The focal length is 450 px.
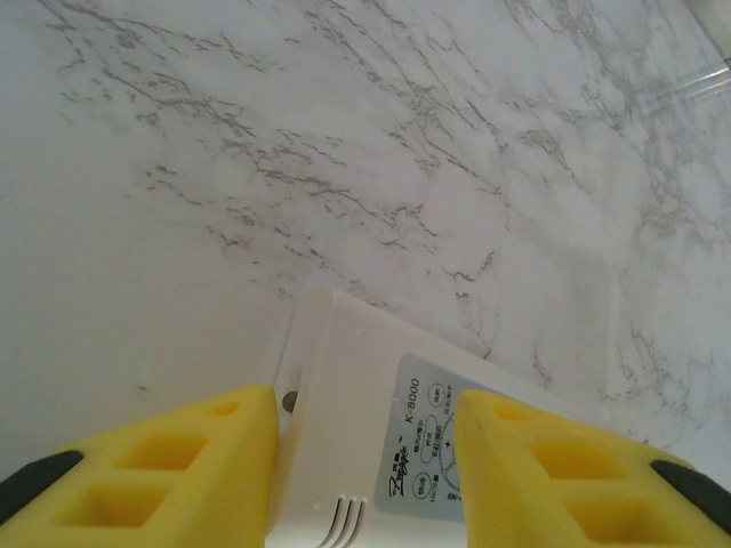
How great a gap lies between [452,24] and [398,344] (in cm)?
13.6

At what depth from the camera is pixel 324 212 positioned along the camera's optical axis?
0.123m

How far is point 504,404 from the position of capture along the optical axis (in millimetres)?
82

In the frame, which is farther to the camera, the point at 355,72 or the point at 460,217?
the point at 460,217

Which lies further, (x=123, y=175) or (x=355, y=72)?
(x=355, y=72)

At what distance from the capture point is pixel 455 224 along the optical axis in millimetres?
158

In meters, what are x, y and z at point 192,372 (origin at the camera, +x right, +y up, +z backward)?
(-0.036, -0.021, -0.094)

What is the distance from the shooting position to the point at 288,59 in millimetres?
123

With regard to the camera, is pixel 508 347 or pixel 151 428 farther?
pixel 508 347

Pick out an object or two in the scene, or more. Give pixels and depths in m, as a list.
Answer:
- table (229, 148): 0.107 m
- remote control (343, 343): 0.103 m

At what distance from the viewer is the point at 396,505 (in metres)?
0.100

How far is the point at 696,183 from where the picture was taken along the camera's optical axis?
375 millimetres

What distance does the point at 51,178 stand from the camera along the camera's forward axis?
83mm

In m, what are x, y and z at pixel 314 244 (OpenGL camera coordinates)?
(-0.013, 0.007, -0.119)

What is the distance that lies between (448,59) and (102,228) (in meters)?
0.139

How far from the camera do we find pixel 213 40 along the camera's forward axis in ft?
0.357

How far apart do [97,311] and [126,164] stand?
3.1cm
